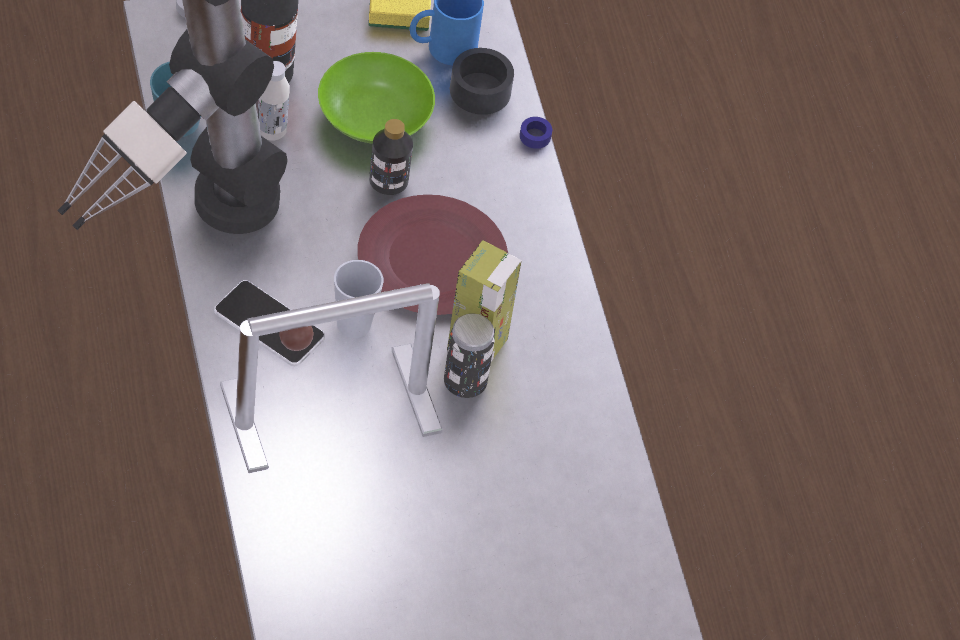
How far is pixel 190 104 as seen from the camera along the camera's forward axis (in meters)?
4.18

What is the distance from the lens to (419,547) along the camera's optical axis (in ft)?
14.08

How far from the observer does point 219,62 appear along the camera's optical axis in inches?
164.01

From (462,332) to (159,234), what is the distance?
58.11 inches

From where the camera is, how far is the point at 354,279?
176.04 inches

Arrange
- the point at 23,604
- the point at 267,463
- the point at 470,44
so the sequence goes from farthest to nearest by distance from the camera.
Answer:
the point at 23,604
the point at 470,44
the point at 267,463

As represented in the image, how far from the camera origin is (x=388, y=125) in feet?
15.03

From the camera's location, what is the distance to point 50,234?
5.68 m

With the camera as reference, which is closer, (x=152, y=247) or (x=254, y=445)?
(x=254, y=445)

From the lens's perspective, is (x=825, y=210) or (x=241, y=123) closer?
(x=241, y=123)

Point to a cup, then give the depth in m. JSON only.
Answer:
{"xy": [353, 285], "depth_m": 4.481}

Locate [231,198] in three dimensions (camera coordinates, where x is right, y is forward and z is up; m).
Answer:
(-0.375, 4.562, 0.183)

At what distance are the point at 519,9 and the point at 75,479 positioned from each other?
143.6 cm

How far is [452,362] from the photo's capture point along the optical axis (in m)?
4.39

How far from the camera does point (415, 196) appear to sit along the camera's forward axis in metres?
4.65

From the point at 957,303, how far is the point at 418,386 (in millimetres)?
1706

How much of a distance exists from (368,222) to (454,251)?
0.14 metres

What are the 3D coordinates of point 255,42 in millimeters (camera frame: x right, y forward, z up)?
(-347, 4678, 429)

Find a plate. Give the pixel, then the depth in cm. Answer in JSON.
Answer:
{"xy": [426, 243], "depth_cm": 461.1}
